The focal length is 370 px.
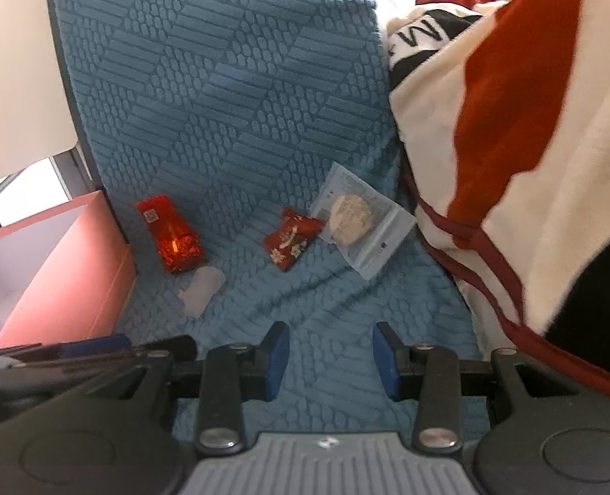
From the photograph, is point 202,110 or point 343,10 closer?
point 343,10

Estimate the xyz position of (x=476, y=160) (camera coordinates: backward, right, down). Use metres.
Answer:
(-0.221, 0.113, -0.058)

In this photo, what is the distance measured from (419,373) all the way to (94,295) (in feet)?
1.228

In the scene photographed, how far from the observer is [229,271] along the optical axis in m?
0.420

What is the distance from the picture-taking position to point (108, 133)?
370 mm

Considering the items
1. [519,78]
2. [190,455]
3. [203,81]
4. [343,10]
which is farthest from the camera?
[203,81]

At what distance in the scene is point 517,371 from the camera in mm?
77

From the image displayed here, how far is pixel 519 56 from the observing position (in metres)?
0.172

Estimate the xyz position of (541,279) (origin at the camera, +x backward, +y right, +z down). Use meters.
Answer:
(-0.119, 0.089, 0.012)

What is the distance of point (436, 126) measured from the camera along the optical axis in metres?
0.263

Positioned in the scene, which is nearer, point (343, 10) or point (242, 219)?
point (343, 10)

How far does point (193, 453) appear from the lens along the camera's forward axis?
5.5cm

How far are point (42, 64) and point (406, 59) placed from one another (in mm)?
438

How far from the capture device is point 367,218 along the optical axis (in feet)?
1.216

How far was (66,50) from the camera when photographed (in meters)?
0.317

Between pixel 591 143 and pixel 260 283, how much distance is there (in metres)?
0.333

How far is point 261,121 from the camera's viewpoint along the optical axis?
0.371 m

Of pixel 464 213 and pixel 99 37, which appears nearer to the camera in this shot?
pixel 464 213

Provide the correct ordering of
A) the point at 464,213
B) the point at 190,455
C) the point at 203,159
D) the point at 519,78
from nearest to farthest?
the point at 190,455
the point at 519,78
the point at 464,213
the point at 203,159

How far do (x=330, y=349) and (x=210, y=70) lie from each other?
11.62 inches

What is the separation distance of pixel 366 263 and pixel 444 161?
0.141 metres

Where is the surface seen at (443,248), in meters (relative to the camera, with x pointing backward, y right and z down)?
(-0.313, 0.122, 0.001)

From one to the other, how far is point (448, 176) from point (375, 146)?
0.447ft
